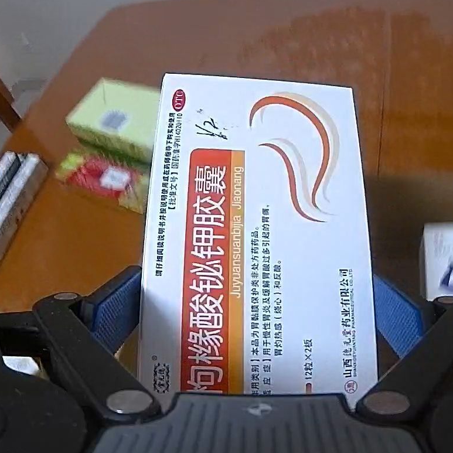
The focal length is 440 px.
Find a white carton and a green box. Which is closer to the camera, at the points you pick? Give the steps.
White carton: at (256, 299), depth ≈ 11.3 cm
Green box: at (116, 119), depth ≈ 40.4 cm
Comparison: 11.3 < 40.4
Answer: white carton
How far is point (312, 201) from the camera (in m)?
0.129
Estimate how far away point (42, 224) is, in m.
0.416
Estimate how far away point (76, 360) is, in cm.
6.4
